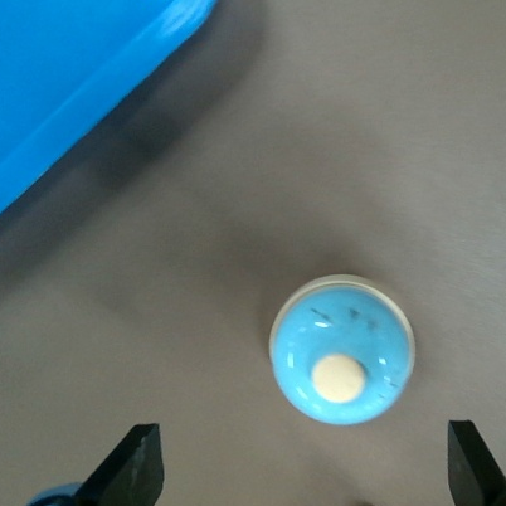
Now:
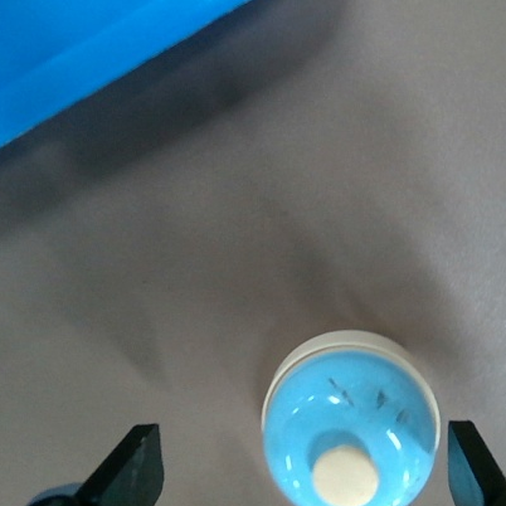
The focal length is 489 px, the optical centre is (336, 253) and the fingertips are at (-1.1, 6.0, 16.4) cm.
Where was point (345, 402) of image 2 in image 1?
[327, 323]
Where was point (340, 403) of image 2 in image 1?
[323, 325]
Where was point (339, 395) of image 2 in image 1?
[322, 319]
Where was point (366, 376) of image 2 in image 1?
[340, 302]
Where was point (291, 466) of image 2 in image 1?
[296, 381]
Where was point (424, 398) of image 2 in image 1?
[391, 311]
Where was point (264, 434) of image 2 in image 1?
[273, 364]
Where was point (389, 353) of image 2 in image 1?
[358, 285]
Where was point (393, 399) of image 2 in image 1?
[363, 313]
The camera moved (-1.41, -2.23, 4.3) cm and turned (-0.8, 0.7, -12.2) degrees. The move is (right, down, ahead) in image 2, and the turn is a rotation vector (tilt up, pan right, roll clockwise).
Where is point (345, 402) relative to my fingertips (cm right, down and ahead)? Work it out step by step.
In image 1: (327, 323)
Lens distortion: small
Without the rotation = (327, 323) rotated by (0.8, -0.7, 12.2) degrees = (307, 312)
Shift in y = 312 - 402 = -90 px
Pixels from centre = 312 - 253 = 59 px
Depth = (focal length * move down - pixels from centre * move ahead) / shift = (489 * (-2.23) - 59 * 4.3) / (-90) = (-1090.47 - 253.7) / (-90) = -1344.17 / (-90) = 14.9 cm
Right of the camera = (x - centre x) * depth / focal length = (345 - 336) * 14.9 / 489 = 0.3 cm
Down from the camera = (y - centre y) * depth / focal length = (402 - 253) * 14.9 / 489 = 4.5 cm
From the fingertips = (right, down, depth) - fingertips = (0.3, 4.5, 14.9) - (-1.1, 6.0, 16.4) = (1.4, -1.5, -1.5) cm
If I closed now, would that point be between the fingertips? maybe
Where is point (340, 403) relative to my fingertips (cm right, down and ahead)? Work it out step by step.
In image 1: (323, 325)
Lens distortion: small
Without the rotation = (323, 325) rotated by (0.8, -0.7, 12.2) degrees = (303, 313)
Shift in y = 313 - 403 = -90 px
Pixels from centre = 313 - 253 = 60 px
Depth = (focal length * move down - pixels from centre * move ahead) / shift = (489 * (-2.23) - 60 * 4.3) / (-90) = (-1090.47 - 258) / (-90) = -1348.47 / (-90) = 15.0 cm
Right of the camera = (x - centre x) * depth / focal length = (340 - 336) * 15.0 / 489 = 0.1 cm
Down from the camera = (y - centre y) * depth / focal length = (403 - 253) * 15.0 / 489 = 4.6 cm
From the fingertips = (right, down, depth) - fingertips = (0.1, 4.6, 15.0) - (-1.1, 6.0, 16.4) = (1.2, -1.4, -1.4) cm
If I closed now, would that point be between the fingertips? maybe
